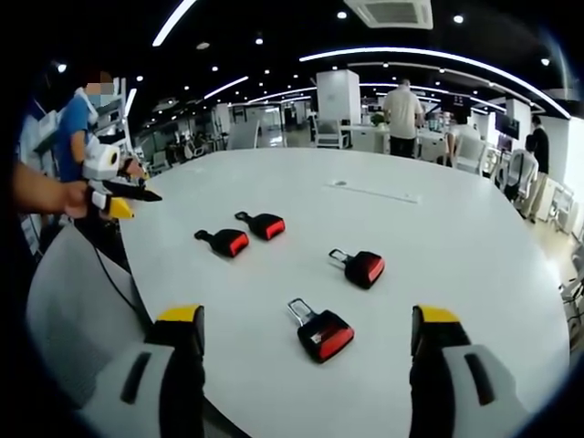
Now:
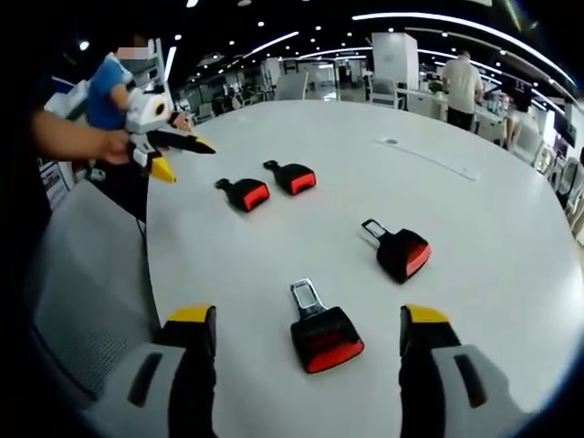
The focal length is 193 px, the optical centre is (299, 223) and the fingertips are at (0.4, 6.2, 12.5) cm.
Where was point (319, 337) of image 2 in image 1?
[321, 331]
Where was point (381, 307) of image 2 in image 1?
[357, 307]
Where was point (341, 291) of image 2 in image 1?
[324, 302]
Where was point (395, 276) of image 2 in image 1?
[361, 285]
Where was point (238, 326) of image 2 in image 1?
[250, 343]
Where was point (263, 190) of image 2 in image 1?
[243, 237]
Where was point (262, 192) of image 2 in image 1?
[243, 240]
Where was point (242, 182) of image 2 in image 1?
[222, 232]
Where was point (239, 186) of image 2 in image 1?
[220, 236]
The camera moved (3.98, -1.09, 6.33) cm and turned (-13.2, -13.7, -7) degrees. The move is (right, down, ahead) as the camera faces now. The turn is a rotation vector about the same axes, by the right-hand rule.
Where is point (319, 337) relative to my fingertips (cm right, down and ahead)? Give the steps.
Match in image 1: (321, 331)
Lens distortion: noticeable, but triangulation still works here
Corrected for the turn = (321, 331) rotated by (13.2, 13.7, 7) degrees = (355, 286)
Disparity in y = 286 - 337 = -51 px
Pixels from centre = 286 - 223 = 63 px
Depth = (focal length × move down - pixels from centre × move ahead) / disparity = (193 × (-1.09) - 63 × 6.33) / (-51) = (-210.37 - 398.79) / (-51) = -609.16 / (-51) = 11.9 cm
Right of the camera ≈ 1.4 cm
Down from the camera ≈ 8.1 cm
From the fingertips = (right, down, depth) - fingertips = (1.4, 8.1, 11.9) - (0.4, 6.2, 12.5) = (1.0, 1.9, -0.6) cm
Between the fingers? no
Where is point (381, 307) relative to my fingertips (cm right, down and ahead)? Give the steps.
Match in image 1: (357, 307)
Lens distortion: noticeable, but triangulation still works here
Corrected for the turn = (357, 307) rotated by (13.2, 13.7, 7) degrees = (397, 273)
Disparity in y = 273 - 307 = -34 px
Pixels from centre = 273 - 223 = 50 px
Depth = (focal length × move down - pixels from centre × move ahead) / disparity = (193 × (-1.09) - 50 × 6.33) / (-34) = (-210.37 - 316.5) / (-34) = -526.87 / (-34) = 15.5 cm
Right of the camera ≈ 7.6 cm
Down from the camera ≈ 7.8 cm
From the fingertips = (right, down, depth) - fingertips = (7.6, 7.8, 15.5) - (0.4, 6.2, 12.5) = (7.2, 1.6, 3.0) cm
Between the fingers? no
